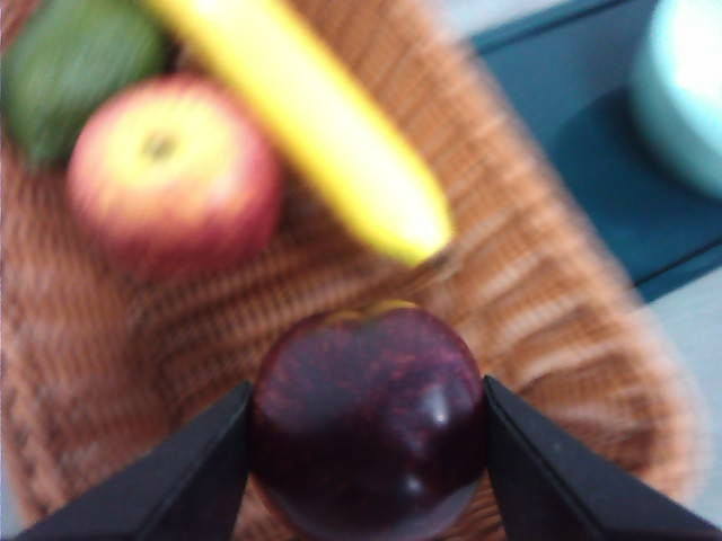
Prompt: How wide do my fingers need to spread to hold the red-yellow fruit seen at <169, 175>?
a: 0.047 m b: 0.069 m
Response: b

Prompt: Tell me the distance from the camera to the red-yellow fruit seen at <169, 175>.
a: 0.666 m b: 0.080 m c: 0.162 m d: 0.329 m
Response: c

